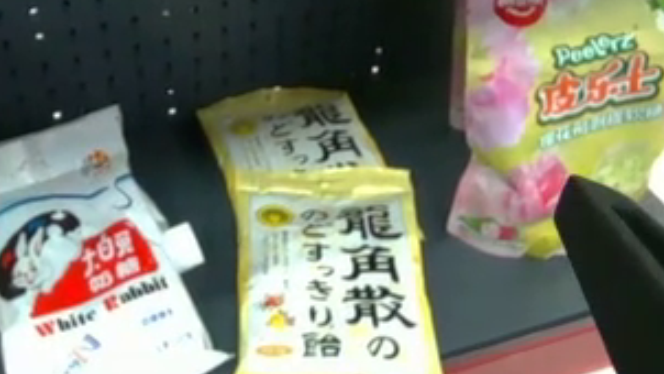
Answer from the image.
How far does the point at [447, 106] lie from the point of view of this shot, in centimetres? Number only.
66.8
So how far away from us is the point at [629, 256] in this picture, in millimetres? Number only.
116
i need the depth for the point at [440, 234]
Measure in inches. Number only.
22.1
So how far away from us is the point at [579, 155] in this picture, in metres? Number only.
0.513
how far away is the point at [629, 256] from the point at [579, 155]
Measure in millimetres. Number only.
416
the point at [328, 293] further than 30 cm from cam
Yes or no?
yes
